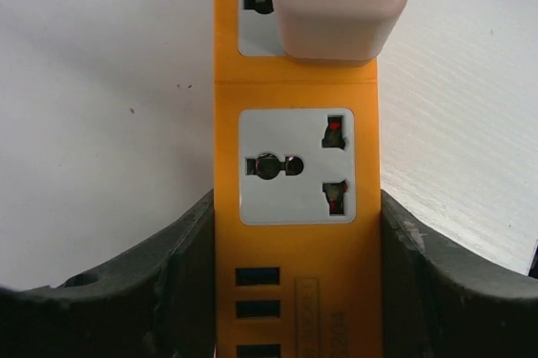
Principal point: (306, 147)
Q: With the camera at the origin and axes x right, y down, z forward, what are the coordinates of the orange socket strip in cm?
A: -0.1, 3.4, 11.5
Q: Camera-frame coordinates of the free white outlet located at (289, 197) (x right, y down, z forward), in cm?
A: -0.5, 1.4, 11.6
